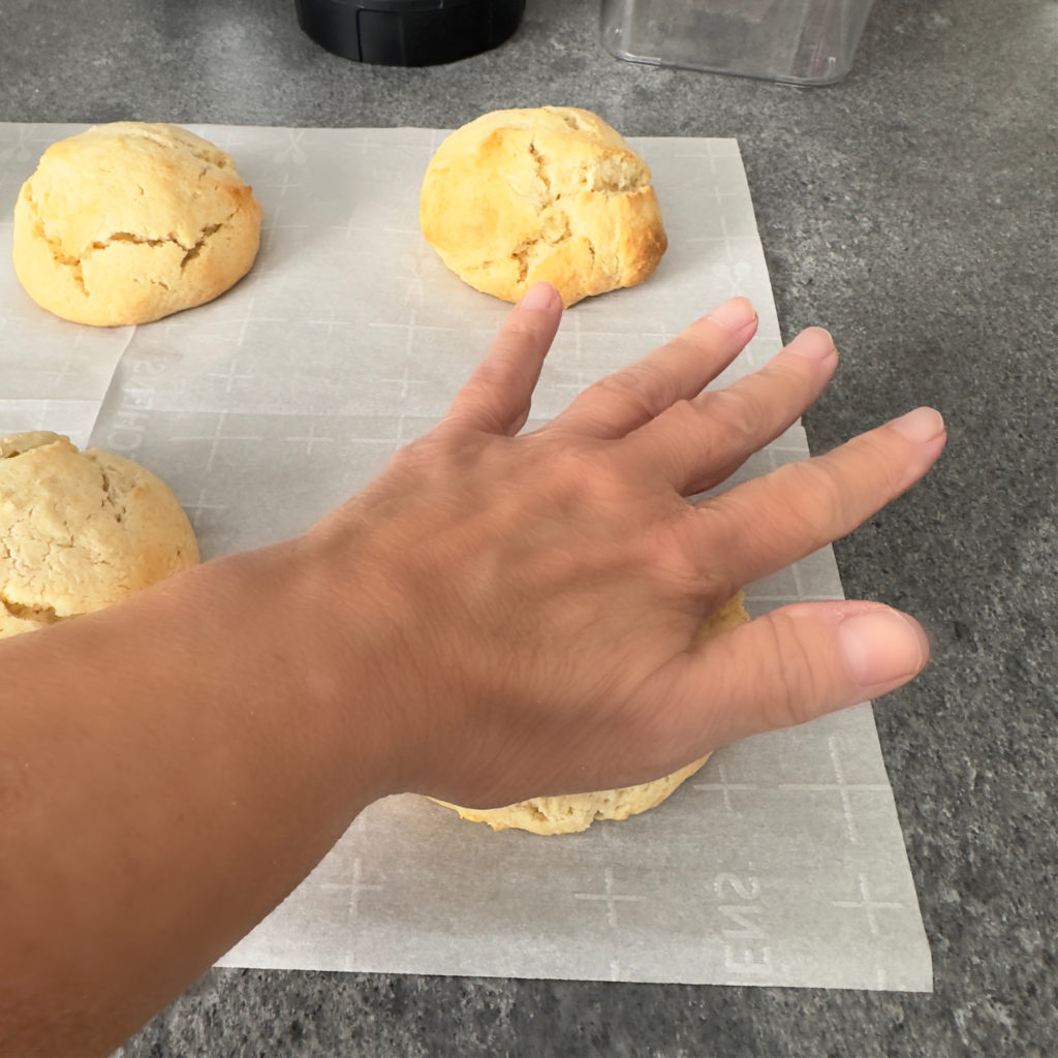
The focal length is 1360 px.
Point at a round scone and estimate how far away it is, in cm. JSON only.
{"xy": [602, 800], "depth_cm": 38.1}
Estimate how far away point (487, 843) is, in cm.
38.5
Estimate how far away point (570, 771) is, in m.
0.33
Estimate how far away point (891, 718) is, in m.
0.41
